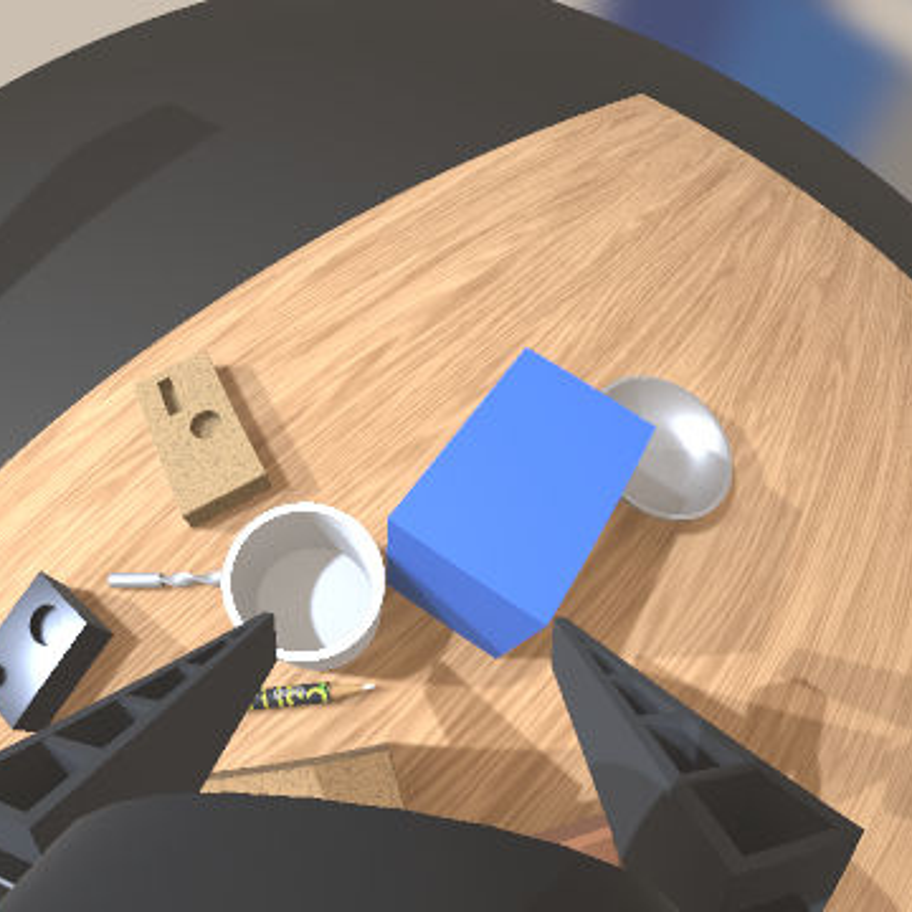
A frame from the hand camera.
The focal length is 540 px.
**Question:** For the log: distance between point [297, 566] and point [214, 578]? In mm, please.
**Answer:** 44

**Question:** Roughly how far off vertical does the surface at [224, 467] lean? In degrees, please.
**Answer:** 90

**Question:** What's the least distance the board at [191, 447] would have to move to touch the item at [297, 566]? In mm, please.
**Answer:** 38

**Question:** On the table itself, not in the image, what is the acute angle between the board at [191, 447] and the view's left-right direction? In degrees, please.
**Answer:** 56

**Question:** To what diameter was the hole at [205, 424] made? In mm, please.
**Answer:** 19

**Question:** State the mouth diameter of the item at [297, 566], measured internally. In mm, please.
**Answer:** 61

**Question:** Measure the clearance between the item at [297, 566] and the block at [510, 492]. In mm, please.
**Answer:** 3

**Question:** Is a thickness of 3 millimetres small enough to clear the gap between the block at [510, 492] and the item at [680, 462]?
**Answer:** Yes.

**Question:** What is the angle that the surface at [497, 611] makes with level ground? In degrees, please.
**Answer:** 90

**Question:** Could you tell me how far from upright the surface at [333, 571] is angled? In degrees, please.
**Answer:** 90

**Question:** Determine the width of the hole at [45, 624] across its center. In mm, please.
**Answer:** 21

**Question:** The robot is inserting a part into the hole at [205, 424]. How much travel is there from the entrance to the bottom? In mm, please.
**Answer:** 7

